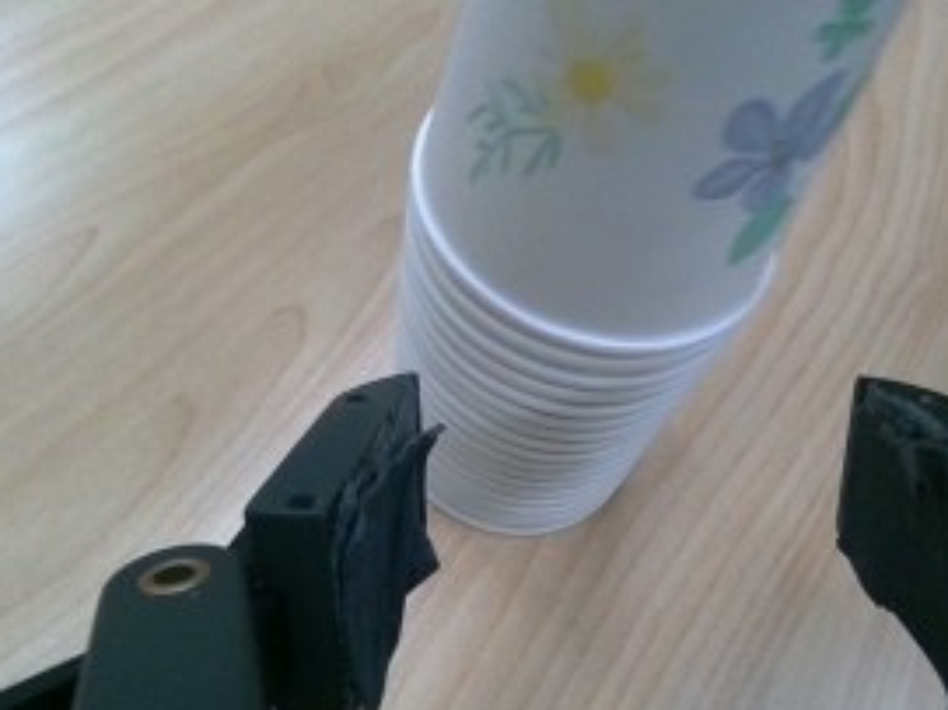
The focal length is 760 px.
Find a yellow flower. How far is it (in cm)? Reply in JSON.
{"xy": [599, 78], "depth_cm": 9.4}
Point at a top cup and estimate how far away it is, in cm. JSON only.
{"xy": [638, 113], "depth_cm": 9.6}
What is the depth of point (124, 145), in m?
0.243
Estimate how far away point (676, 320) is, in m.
0.129
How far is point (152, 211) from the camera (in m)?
0.233
